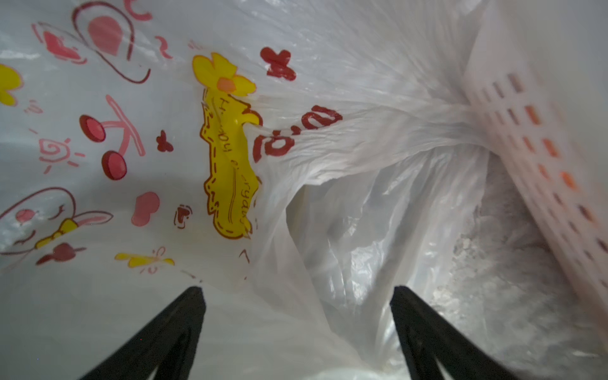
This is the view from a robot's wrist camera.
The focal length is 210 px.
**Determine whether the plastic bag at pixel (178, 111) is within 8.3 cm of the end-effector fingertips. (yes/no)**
No.

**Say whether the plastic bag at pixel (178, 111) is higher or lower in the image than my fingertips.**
Higher.

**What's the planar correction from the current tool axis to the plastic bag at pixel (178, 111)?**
Left: 9.7 cm, then up: 5.7 cm.

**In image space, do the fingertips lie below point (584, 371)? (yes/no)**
No.

